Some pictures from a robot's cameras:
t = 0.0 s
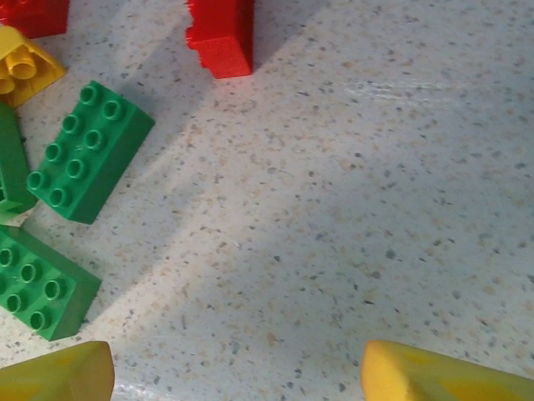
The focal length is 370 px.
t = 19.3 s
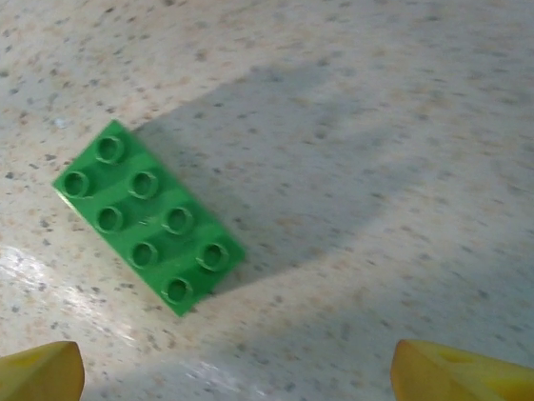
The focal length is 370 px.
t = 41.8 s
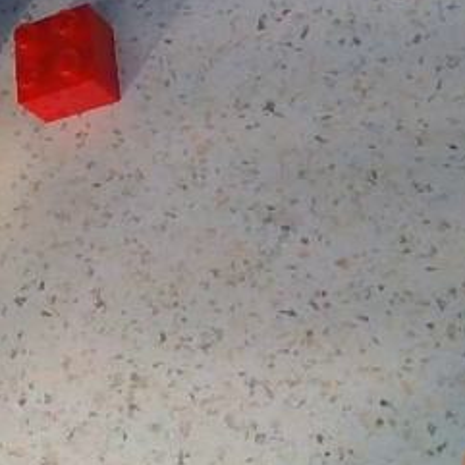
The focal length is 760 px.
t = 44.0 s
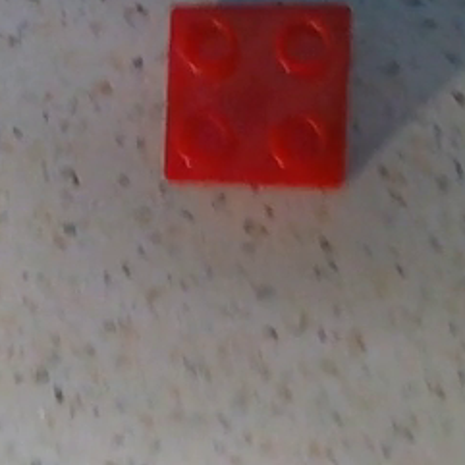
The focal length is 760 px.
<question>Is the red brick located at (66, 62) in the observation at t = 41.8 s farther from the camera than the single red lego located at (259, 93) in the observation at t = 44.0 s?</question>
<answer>Yes</answer>
